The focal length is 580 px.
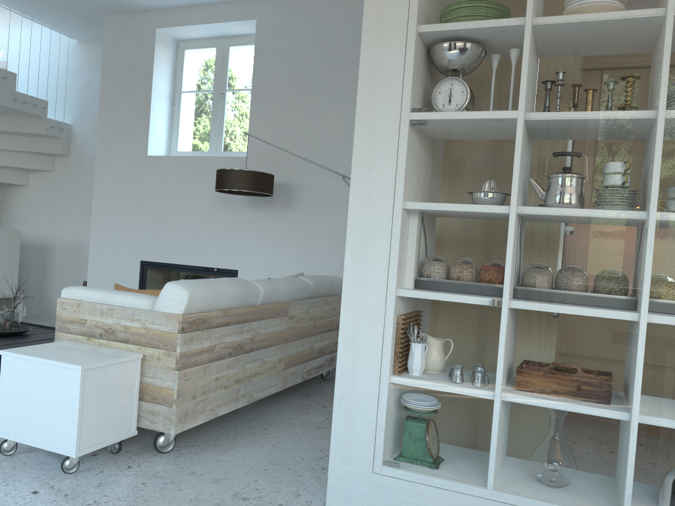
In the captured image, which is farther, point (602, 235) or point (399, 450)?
point (399, 450)

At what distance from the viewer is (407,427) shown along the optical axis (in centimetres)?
227

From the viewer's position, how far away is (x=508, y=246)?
2114mm

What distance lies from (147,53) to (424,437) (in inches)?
193

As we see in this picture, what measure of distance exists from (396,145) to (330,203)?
8.75 feet

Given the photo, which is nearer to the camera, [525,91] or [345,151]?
[525,91]

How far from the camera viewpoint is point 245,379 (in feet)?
11.0

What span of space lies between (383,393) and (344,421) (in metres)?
0.21

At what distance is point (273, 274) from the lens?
5136mm

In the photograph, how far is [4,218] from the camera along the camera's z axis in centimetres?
717

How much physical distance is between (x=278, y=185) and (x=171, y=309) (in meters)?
2.49

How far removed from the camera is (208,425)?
11.0 feet

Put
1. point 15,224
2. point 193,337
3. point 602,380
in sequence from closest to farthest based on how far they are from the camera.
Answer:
point 602,380, point 193,337, point 15,224

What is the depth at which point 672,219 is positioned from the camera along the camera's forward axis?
1931 millimetres

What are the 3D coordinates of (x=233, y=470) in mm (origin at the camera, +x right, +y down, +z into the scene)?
(-486, 983, 2738)

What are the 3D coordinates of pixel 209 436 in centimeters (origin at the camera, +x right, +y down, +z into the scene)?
(-70, 96, 317)

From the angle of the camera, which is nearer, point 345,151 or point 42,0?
point 345,151

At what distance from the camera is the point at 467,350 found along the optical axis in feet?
7.16

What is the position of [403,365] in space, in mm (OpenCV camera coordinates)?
(255, 409, 2276)

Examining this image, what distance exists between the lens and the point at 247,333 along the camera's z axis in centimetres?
332

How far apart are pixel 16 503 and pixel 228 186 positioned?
110 inches

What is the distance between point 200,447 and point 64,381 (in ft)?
2.63

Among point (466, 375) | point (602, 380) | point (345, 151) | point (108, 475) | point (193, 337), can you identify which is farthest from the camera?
point (345, 151)
